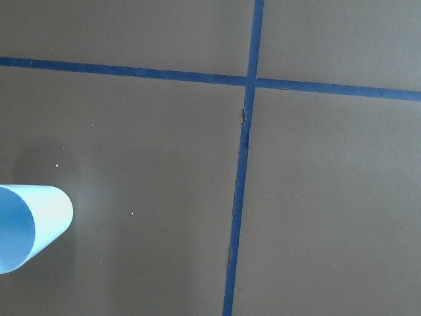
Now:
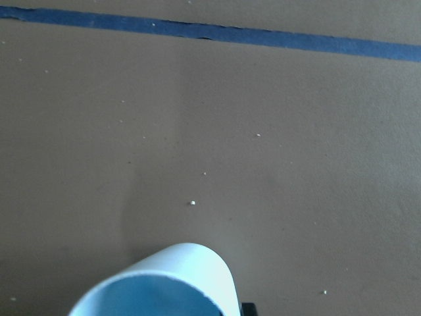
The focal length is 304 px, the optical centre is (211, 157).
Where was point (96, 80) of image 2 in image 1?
out of view
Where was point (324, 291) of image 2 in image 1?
[132, 213]
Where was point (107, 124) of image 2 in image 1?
[7, 121]
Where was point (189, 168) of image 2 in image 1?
[54, 145]
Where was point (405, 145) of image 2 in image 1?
[173, 128]
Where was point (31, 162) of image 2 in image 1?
out of view
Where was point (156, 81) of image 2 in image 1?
[34, 95]
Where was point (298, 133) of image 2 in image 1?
[114, 123]
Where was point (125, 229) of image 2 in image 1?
[19, 182]
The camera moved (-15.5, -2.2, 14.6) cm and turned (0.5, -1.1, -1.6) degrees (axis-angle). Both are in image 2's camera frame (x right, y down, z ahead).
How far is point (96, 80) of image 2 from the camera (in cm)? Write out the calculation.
Same point in image 1: out of view, so can't triangulate
Estimated depth ≈ 20.1 cm
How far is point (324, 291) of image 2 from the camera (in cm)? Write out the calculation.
Same point in image 1: (132, 213)
Lens distortion: small
With the camera's turn undone = (132, 213) rotated by (-0.5, 1.1, 1.6) degrees = (137, 213)
Shift in x = 137 - 324 = -187 px
Pixels from centre = 137 - 211 = -74 px
Depth = (focal length * move right - pixels from centre * move ahead) / shift = (304 * (-15.5) - (-74) * 14.6) / (-187) = (-4712 - (-1080.4)) / (-187) = -3631.6 / (-187) = 19.4 cm
